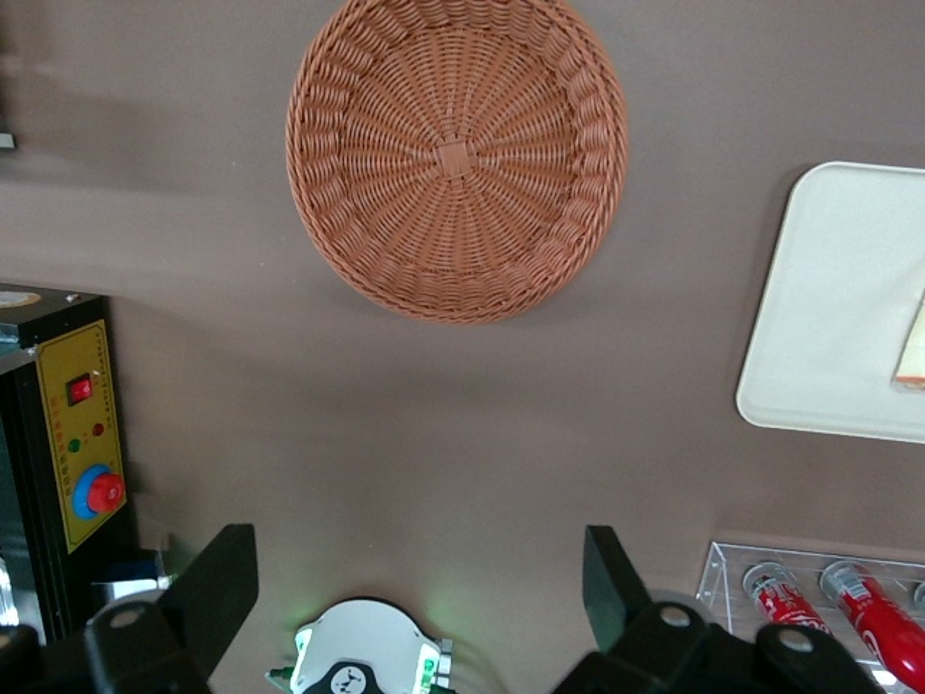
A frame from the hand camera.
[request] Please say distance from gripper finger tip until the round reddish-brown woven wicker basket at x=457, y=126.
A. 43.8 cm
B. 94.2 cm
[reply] A. 43.8 cm
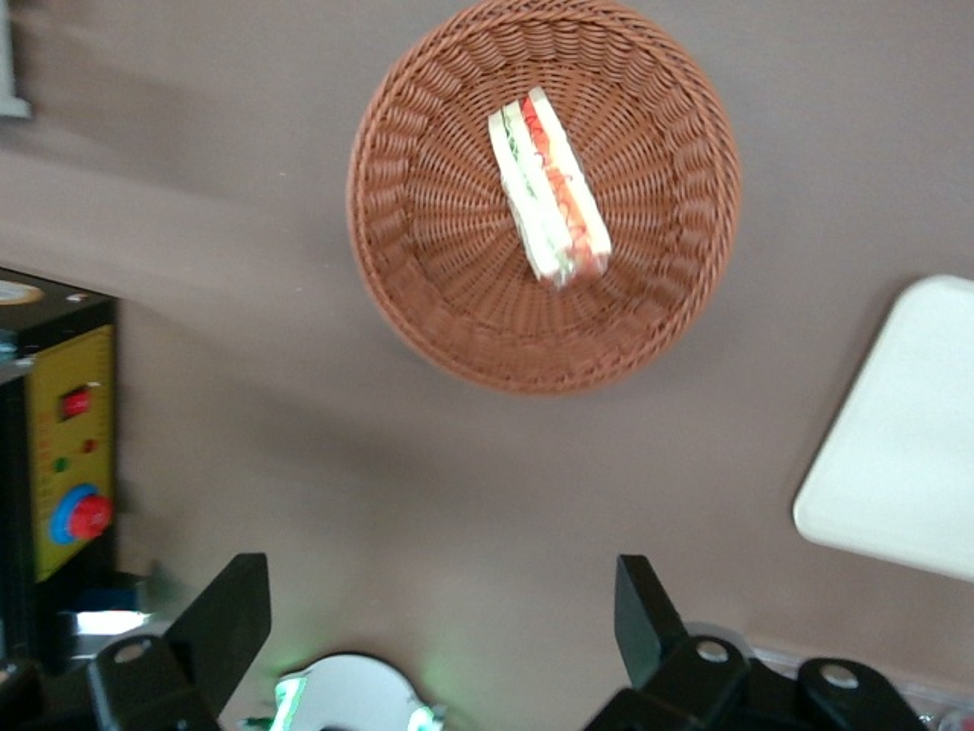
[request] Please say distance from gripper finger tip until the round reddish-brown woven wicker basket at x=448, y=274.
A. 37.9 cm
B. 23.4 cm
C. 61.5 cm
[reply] A. 37.9 cm
